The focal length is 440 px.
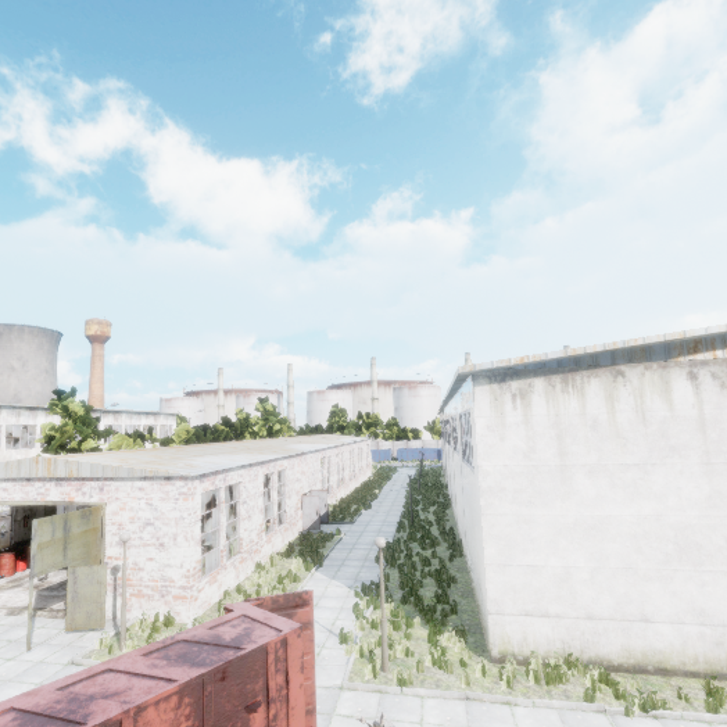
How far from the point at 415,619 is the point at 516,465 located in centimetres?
633

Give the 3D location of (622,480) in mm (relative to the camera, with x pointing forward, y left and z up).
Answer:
(12275, -6894, -3205)

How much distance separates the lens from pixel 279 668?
700cm

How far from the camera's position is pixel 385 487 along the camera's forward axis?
47756mm

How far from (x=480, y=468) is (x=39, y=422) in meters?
51.9

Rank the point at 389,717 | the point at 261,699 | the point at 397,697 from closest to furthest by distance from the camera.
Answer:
the point at 261,699 → the point at 389,717 → the point at 397,697

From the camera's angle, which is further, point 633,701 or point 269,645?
point 633,701

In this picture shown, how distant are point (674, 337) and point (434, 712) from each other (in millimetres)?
10911

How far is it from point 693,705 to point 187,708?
11.3m

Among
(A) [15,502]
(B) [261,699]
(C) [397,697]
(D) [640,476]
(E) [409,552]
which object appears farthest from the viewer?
(E) [409,552]

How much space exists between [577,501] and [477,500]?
8.69ft

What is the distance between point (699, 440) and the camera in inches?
479

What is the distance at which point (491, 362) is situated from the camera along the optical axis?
1261 centimetres

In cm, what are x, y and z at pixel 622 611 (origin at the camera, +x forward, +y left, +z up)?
(1183, -672, -652)

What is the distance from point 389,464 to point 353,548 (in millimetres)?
52731

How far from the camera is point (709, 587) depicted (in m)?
11.6

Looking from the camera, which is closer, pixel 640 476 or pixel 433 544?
pixel 640 476

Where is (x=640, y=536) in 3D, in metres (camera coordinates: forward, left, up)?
(12.03, -7.24, -4.61)

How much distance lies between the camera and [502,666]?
11.1m

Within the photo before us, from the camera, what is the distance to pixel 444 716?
32.2 feet

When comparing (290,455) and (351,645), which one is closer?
(351,645)

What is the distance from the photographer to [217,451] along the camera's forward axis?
23965mm

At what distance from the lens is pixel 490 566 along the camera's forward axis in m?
12.4
